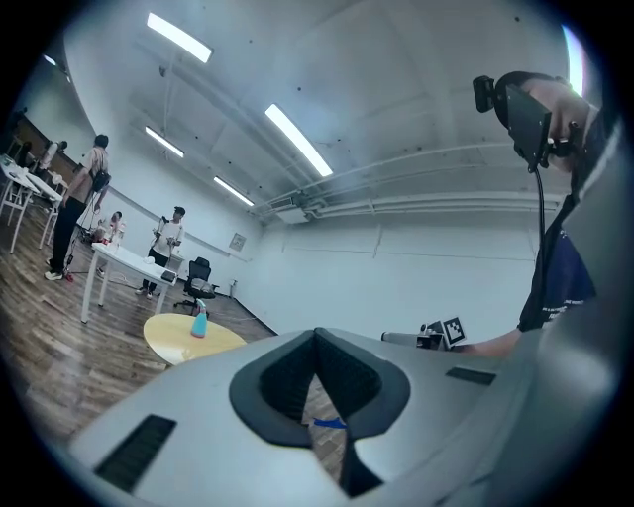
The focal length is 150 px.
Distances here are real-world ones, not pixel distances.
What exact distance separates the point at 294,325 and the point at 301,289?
2.645 feet

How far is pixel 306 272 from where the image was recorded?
11.395ft

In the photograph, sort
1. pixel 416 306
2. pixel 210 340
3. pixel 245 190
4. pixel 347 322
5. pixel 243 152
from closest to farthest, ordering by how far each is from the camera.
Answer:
pixel 210 340 < pixel 416 306 < pixel 347 322 < pixel 243 152 < pixel 245 190

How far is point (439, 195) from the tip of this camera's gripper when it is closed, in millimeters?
2522

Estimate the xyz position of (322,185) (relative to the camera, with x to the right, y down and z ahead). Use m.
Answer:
(0.158, -1.612, 3.583)

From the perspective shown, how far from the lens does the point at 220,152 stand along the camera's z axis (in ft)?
10.398

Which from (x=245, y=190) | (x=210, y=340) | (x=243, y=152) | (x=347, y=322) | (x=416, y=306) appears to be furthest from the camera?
(x=245, y=190)

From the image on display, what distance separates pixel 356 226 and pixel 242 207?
14.446 feet

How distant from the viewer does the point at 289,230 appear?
473.3 cm

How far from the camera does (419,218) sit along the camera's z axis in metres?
2.383

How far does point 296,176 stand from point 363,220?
1877 mm

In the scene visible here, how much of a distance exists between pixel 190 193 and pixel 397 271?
20.124 ft

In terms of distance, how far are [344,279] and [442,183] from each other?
268.7 centimetres

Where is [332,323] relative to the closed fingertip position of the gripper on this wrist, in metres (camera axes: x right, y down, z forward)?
(0.286, 1.293, 2.430)

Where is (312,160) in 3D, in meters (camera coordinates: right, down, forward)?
(-0.054, -1.323, 2.032)

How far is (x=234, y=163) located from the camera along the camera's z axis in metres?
3.506

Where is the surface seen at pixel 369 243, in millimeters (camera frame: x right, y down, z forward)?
(1034, -126, 2824)

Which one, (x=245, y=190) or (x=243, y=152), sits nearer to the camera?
(x=243, y=152)

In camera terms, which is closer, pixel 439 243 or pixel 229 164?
pixel 439 243

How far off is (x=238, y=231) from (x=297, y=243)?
272.8 centimetres

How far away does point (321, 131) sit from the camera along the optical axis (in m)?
2.345

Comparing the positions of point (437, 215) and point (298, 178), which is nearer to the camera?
point (437, 215)

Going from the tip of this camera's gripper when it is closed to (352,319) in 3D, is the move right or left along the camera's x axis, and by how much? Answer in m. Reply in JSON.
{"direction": "right", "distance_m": 0.605}

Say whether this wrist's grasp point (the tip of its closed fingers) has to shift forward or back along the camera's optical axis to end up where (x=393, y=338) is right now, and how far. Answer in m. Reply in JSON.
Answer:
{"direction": "forward", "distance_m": 0.184}

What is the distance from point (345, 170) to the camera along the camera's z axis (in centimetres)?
310.5

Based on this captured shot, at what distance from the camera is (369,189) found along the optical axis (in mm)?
3164

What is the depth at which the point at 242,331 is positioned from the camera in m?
2.709
